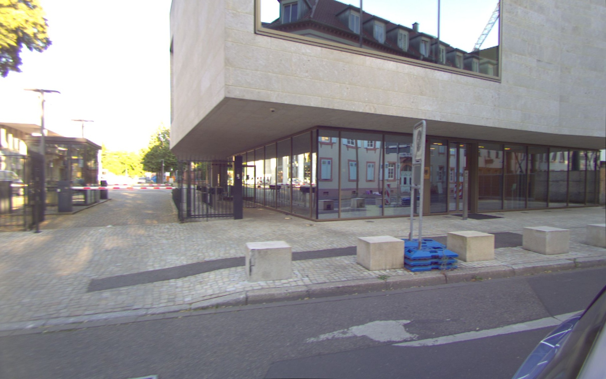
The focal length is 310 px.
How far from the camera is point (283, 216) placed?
10.9 m

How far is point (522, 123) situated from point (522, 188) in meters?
16.0

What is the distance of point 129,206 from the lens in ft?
50.9

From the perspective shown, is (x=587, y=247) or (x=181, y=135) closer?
(x=587, y=247)

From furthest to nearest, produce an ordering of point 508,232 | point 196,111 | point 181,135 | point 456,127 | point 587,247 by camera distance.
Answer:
point 181,135, point 456,127, point 196,111, point 508,232, point 587,247

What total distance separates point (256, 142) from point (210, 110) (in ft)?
23.9

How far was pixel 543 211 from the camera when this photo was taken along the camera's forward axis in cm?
1308

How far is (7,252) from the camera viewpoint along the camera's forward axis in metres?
6.26

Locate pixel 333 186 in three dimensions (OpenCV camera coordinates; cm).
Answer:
(295, 8, 2711)

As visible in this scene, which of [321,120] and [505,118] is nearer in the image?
[321,120]

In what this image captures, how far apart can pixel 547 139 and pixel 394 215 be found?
8.24 m

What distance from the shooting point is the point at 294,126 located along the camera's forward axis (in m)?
10.3

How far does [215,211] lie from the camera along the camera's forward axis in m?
13.0

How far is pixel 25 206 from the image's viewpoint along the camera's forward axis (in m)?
8.45

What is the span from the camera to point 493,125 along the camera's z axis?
10.0 metres

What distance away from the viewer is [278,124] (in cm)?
1003

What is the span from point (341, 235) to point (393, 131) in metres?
4.94

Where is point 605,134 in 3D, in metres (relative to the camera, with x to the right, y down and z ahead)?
(11.67, -1.90, 11.93)

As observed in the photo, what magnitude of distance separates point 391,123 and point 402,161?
77.4 ft

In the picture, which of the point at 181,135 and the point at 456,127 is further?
the point at 181,135

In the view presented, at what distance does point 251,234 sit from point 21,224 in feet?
20.9

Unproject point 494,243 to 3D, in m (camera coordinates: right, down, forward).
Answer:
(4.38, 1.25, 7.02)

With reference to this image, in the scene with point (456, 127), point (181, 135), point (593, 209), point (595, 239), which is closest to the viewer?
point (595, 239)
